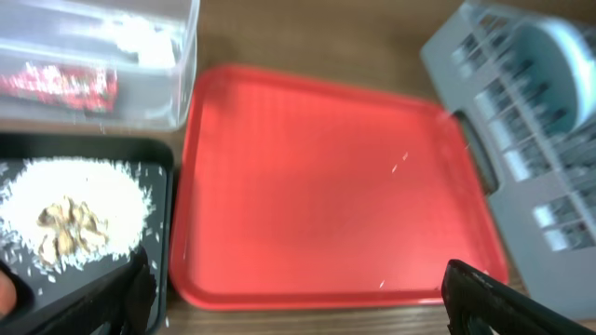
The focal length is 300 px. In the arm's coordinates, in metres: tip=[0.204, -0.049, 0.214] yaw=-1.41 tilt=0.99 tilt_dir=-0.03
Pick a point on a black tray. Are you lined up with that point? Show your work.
Black tray: pixel (23, 145)
Where the gripper would land if lowered straight down: (230, 314)
Error right in the image ≈ -0.208 m
Error up in the image ≈ 0.135 m
Image right, in the arm's axes = (cos(yaw), sin(yaw)) = (cos(-1.41), sin(-1.41)) = (0.160, -0.987)
Image up, in the arm's axes = (-sin(yaw), cos(yaw)) = (0.987, 0.160)
Move = error right × image right + error up × image up = -0.208 × (0.160, -0.987) + 0.135 × (0.987, 0.160) = (0.100, 0.227) m
Goal = tip + move = (0.204, -0.049) + (0.100, 0.227) = (0.304, 0.178) m
Length of the move = √(0.100² + 0.227²) = 0.248 m
Lined up (within 0.02 m)? 0.248 ≥ 0.02, so no
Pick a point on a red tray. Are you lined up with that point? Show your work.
Red tray: pixel (331, 206)
Where the gripper would land if lowered straight down: (230, 314)
Error right in the image ≈ 0.107 m
Error up in the image ≈ 0.121 m
Image right, in the arm's axes = (cos(yaw), sin(yaw)) = (cos(-1.41), sin(-1.41)) = (0.160, -0.987)
Image up, in the arm's axes = (-sin(yaw), cos(yaw)) = (0.987, 0.160)
Move = error right × image right + error up × image up = 0.107 × (0.160, -0.987) + 0.121 × (0.987, 0.160) = (0.137, -0.086) m
Goal = tip + move = (0.204, -0.049) + (0.137, -0.086) = (0.341, -0.135) m
Length of the move = √(0.137² + (-0.086)²) = 0.162 m
Lined up (within 0.02 m)? 0.162 ≥ 0.02, so no
